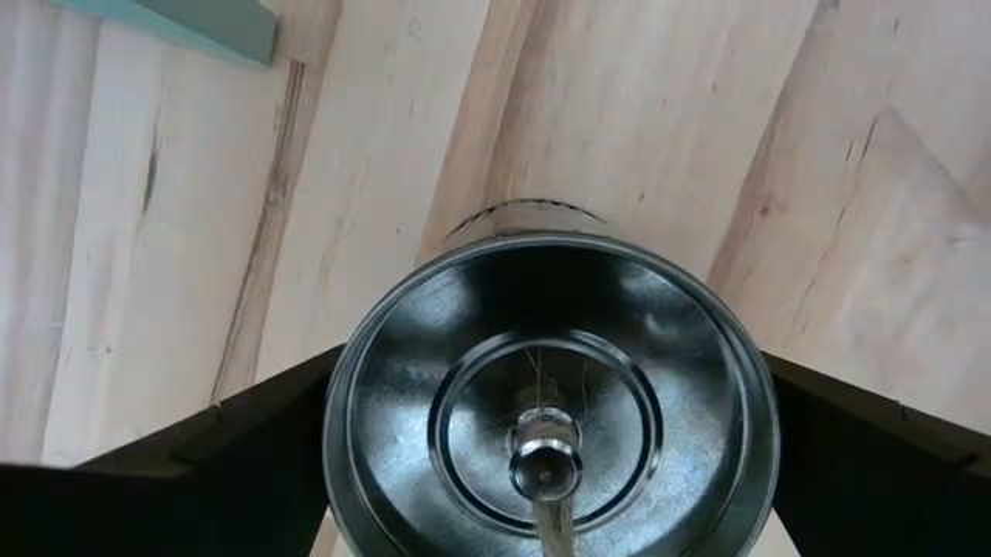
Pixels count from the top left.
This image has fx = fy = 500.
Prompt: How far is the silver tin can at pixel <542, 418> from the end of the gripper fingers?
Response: 0.024 m

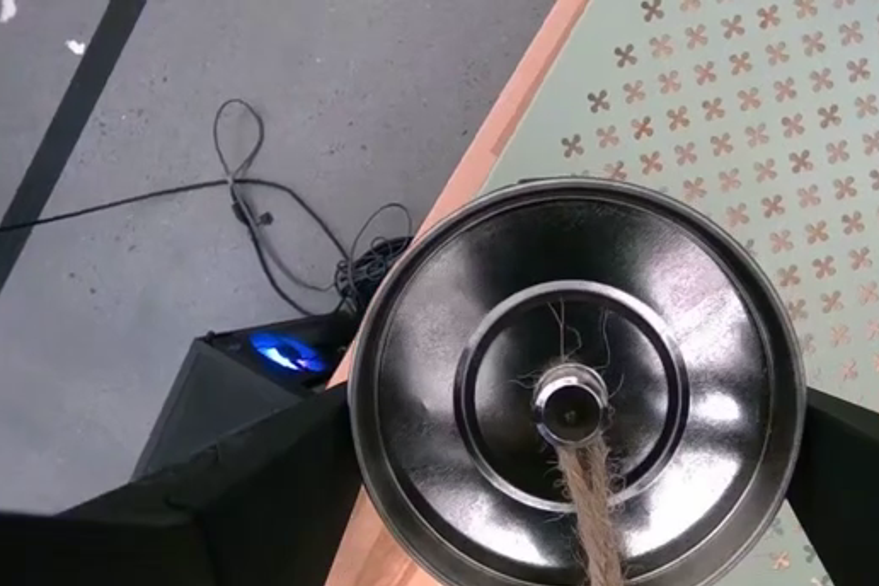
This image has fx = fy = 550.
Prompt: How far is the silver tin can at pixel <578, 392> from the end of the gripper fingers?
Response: 0.022 m

